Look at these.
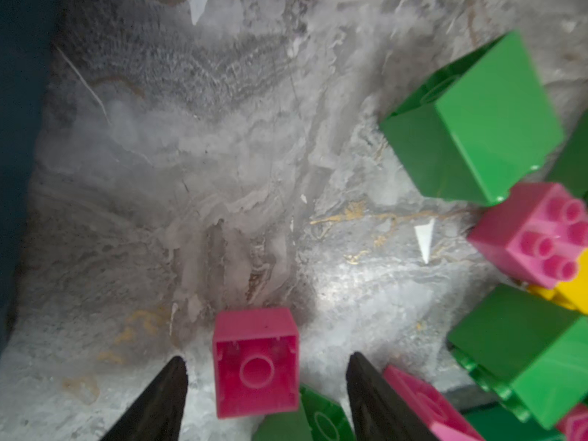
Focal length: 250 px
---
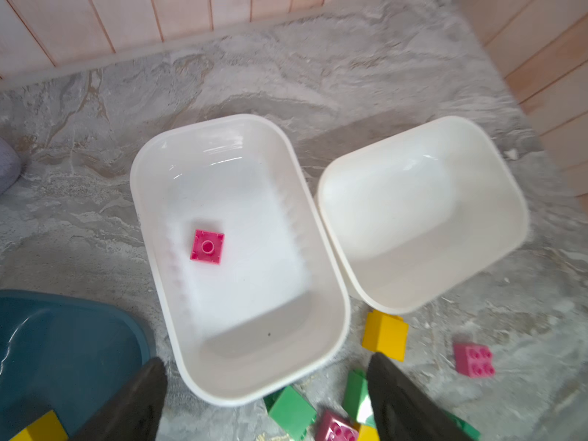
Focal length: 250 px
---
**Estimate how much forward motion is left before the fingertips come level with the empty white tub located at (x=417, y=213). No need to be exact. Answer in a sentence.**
Ignoring sideways offset, the empty white tub located at (x=417, y=213) is ahead of the fingertips along the tool axis by 10 in.

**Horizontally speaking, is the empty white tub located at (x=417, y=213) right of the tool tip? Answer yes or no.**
yes

